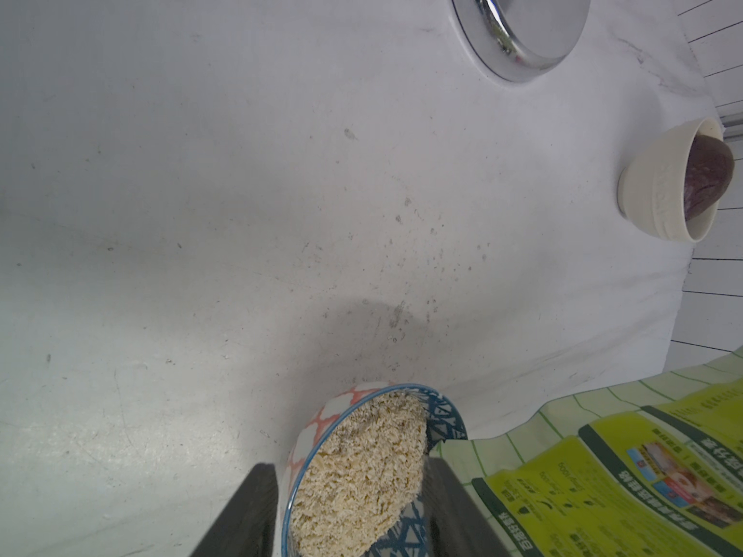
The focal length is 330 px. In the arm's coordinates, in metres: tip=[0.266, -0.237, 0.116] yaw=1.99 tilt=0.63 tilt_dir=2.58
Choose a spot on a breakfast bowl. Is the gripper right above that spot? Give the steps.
Breakfast bowl: at (404, 547)
Where the gripper would land: (243, 366)
Error right in the picture ≈ 0.078 m
Error up in the picture ≈ -0.105 m
Picture right, in the arm's axes = (cos(yaw), sin(yaw)) = (cos(1.99), sin(1.99)) = (-0.407, 0.913)
Picture up, in the arm's axes = (-sin(yaw), cos(yaw)) = (-0.913, -0.407)
Move = error right * picture right + error up * picture up = 0.078 * (-0.407, 0.913) + (-0.105) * (-0.913, -0.407) = (0.064, 0.114) m
Goal = tip + move = (0.266, -0.237) + (0.064, 0.114) = (0.330, -0.123) m
Length of the move = sqrt(0.064^2 + 0.114^2) = 0.131 m
Lined up (within 0.02 m)? 0.131 >= 0.02, so no
